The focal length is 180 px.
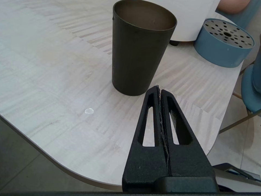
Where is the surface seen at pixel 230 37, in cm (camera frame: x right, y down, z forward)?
(22.1, -13.2, 37.5)

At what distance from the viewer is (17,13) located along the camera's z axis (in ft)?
1.304

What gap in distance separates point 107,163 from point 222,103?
22.2 centimetres

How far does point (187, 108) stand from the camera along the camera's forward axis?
28.4cm

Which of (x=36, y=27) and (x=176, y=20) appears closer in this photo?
(x=176, y=20)

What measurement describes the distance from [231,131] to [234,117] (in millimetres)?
162

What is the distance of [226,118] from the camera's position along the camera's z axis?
4.180 ft

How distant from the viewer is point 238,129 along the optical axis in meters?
1.210

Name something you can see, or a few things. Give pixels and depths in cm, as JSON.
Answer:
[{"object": "cup", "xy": [138, 48], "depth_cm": 21.6}]

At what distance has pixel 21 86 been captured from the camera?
10.51 inches

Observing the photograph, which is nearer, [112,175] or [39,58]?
[112,175]

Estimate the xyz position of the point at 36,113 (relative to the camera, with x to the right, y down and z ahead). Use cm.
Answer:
(-12.4, 2.0, 24.1)

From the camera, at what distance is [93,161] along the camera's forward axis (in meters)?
0.208

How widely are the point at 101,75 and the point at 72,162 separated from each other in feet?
0.495

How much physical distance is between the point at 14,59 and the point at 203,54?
0.367 meters

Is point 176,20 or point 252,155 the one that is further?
point 252,155

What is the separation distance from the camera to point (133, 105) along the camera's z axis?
27.3cm

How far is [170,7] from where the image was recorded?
1.120 ft
